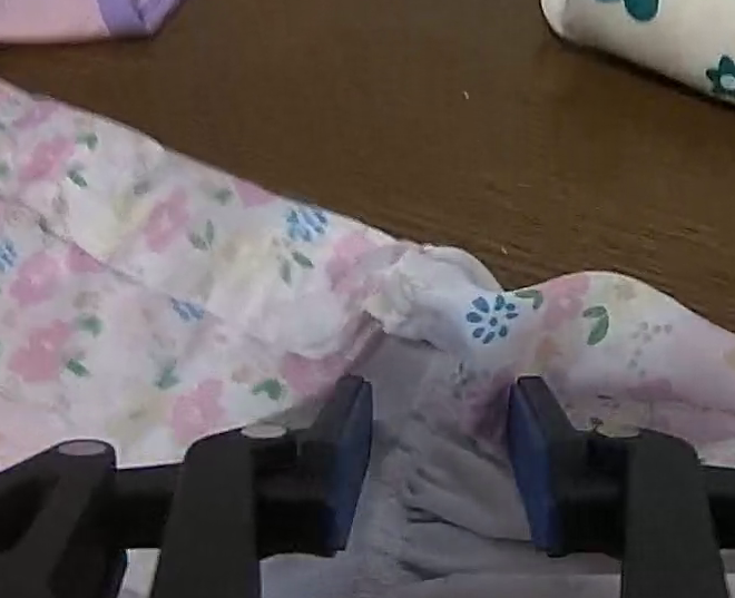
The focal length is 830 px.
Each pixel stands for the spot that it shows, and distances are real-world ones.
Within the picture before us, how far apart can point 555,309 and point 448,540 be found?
5.3 cm

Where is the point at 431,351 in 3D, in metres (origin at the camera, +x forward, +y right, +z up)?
(0.167, 0.013, -0.011)

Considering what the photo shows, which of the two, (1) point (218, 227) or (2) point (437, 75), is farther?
(2) point (437, 75)

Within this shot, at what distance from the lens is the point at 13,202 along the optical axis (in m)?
0.215

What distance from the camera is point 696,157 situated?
233mm

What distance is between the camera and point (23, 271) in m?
0.198

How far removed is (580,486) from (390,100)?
178 millimetres

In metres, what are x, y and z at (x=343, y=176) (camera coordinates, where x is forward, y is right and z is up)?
(0.228, -0.007, 0.034)

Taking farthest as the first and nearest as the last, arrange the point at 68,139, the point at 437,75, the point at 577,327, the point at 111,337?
the point at 437,75 > the point at 68,139 > the point at 111,337 > the point at 577,327

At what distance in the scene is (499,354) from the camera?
164mm

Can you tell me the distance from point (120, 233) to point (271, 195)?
0.041 metres

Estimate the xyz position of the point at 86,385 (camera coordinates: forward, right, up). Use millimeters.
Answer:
(178, -62, -20)

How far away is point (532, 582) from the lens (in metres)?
0.135

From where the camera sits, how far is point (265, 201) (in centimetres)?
21.2

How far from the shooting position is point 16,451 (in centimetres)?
16.7

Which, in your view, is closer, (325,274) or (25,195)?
(325,274)

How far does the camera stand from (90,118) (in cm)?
23.5

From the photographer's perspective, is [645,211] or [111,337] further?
[645,211]

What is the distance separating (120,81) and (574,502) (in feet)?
0.711

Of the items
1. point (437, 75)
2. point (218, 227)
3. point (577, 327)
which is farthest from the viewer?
point (437, 75)

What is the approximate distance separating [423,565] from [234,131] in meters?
0.146

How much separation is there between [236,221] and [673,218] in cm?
11.7

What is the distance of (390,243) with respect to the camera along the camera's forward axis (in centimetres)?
19.9
